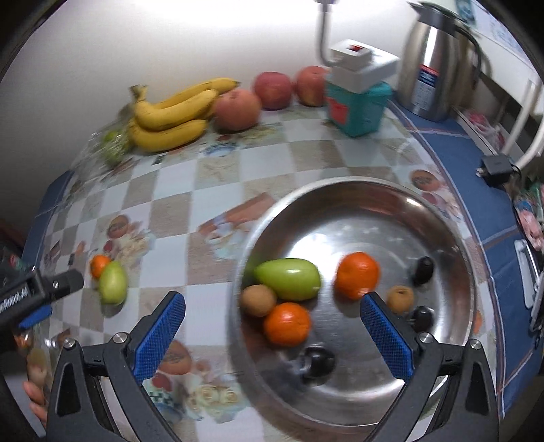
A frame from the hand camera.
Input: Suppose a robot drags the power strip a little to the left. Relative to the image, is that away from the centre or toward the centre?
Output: toward the centre
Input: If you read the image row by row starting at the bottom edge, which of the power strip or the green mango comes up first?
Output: the green mango
